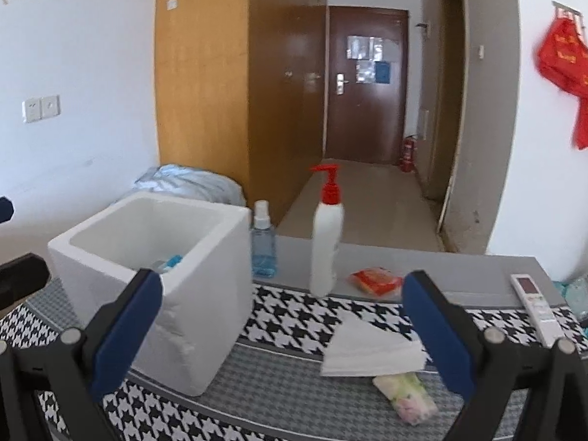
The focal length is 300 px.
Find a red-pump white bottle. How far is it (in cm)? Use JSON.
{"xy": [325, 241], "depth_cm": 40.2}
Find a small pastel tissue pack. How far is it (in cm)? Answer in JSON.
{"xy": [411, 393], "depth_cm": 23.1}
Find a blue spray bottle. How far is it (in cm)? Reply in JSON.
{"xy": [264, 246], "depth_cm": 47.1}
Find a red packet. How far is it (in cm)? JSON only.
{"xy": [379, 280], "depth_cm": 43.2}
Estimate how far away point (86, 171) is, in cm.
117.6
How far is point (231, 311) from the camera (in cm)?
32.5
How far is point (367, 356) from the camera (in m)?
0.287
